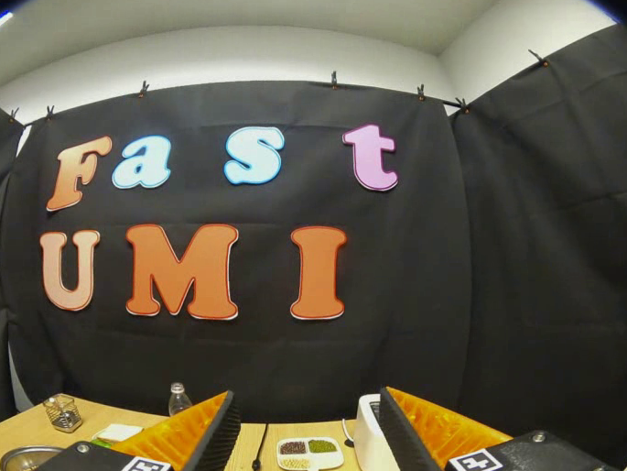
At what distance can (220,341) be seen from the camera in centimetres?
78.2

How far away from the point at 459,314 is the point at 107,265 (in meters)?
1.193

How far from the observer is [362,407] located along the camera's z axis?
525 millimetres

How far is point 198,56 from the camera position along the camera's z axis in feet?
4.663

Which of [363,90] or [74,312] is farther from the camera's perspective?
[363,90]

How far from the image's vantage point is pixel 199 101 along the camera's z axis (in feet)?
3.089

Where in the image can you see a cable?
[256,460]

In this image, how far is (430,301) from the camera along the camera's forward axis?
889mm

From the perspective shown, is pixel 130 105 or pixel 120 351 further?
pixel 130 105

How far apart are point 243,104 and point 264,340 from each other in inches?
36.40

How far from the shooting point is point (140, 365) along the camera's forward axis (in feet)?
2.356

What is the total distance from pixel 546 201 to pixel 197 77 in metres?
1.830

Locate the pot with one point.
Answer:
(27,459)

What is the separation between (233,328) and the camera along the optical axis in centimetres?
79.7

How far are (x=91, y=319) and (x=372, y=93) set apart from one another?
4.591 ft

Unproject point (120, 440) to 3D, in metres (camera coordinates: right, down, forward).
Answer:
(-0.460, 0.533, 0.400)

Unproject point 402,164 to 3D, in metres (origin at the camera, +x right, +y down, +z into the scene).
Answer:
(0.322, -0.298, 1.003)

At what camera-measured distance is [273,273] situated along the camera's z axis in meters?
0.847
